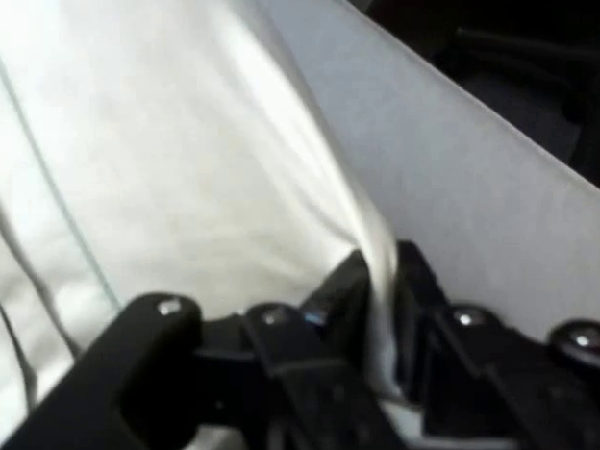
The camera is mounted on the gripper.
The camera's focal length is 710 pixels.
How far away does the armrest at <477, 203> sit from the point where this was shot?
Estimated at 55.0 centimetres.
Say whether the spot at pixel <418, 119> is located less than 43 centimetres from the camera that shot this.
No.
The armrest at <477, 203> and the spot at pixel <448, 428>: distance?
~43.4 centimetres
